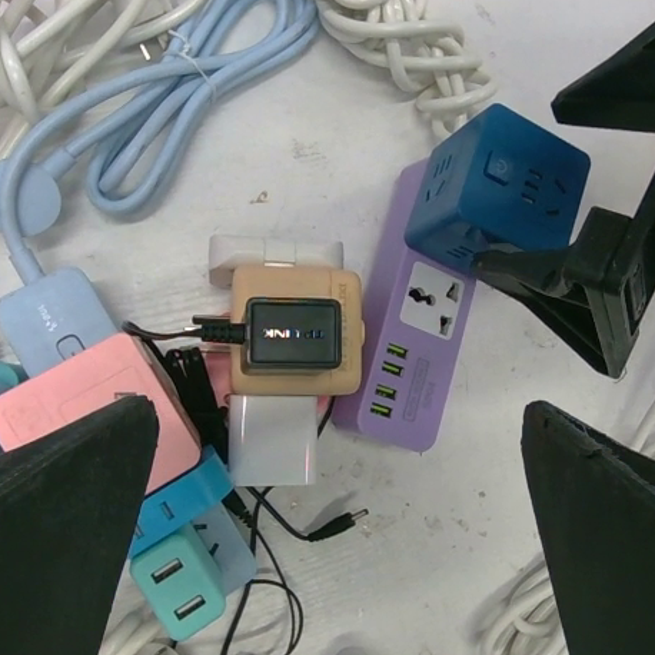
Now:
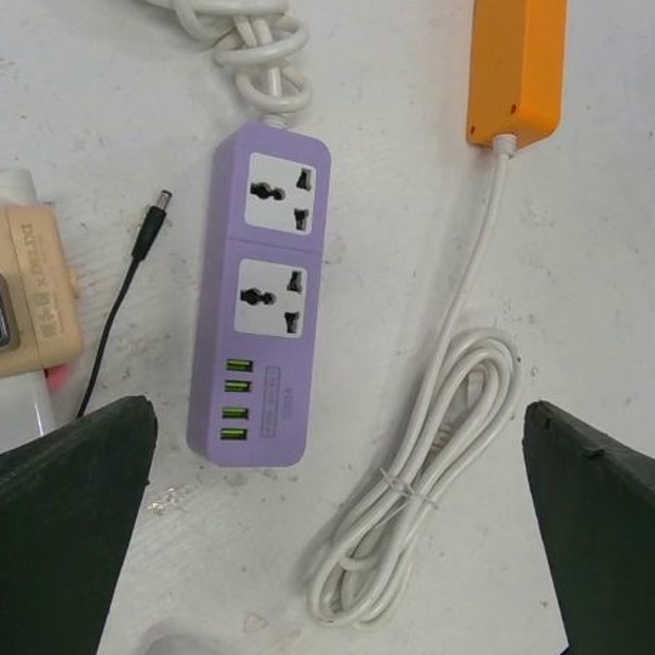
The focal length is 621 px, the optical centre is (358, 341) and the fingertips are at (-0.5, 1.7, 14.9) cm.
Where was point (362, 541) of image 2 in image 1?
[537, 608]
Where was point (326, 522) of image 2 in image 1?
[505, 583]
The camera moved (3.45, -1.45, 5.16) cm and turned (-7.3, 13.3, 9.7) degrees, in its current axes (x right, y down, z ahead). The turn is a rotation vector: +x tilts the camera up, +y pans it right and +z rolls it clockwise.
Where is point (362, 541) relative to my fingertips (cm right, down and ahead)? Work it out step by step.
Match in image 1: (537, 608)
Lens distortion: small
Without the rotation = (537, 608) rotated by (7.3, -13.3, -9.7) degrees = (417, 490)
Shift in x = 417 − 362 = 55 px
Pixels from centre = 417 − 358 = 59 px
Depth = (focal length × move right − pixels from centre × move ahead) ÷ shift = (621 × 3.45 − 59 × 5.16) ÷ 55 = (2142.45 − 304.44) ÷ 55 = 1838.01 ÷ 55 = 33.4 cm
Right of the camera = (x − centre x) × depth ÷ focal length = (362 − 358) × 33.4 ÷ 621 = 0.2 cm
Down from the camera = (y − centre y) × depth ÷ focal length = (541 − 341) × 33.4 ÷ 621 = 10.8 cm
From the fingertips = (right, down, depth) − fingertips = (0.2, 10.8, 33.4) − (-0.5, 1.7, 14.9) = (0.7, 9.1, 18.5) cm
Between the fingers? no
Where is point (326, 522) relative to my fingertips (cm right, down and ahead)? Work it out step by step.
Match in image 1: (505, 583)
Lens distortion: small
Without the rotation = (505, 583) rotated by (7.3, -13.3, -9.7) degrees = (385, 475)
Shift in x = 385 − 326 = 59 px
Pixels from centre = 385 − 358 = 27 px
Depth = (focal length × move right − pixels from centre × move ahead) ÷ shift = (621 × 3.45 − 27 × 5.16) ÷ 59 = (2142.45 − 139.32) ÷ 59 = 2003.13 ÷ 59 = 34.0 cm
Right of the camera = (x − centre x) × depth ÷ focal length = (326 − 358) × 34.0 ÷ 621 = -1.8 cm
Down from the camera = (y − centre y) × depth ÷ focal length = (522 − 341) × 34.0 ÷ 621 = 9.9 cm
From the fingertips = (right, down, depth) − fingertips = (-1.8, 9.9, 34.0) − (-0.5, 1.7, 14.9) = (-1.3, 8.2, 19.1) cm
Between the fingers? no
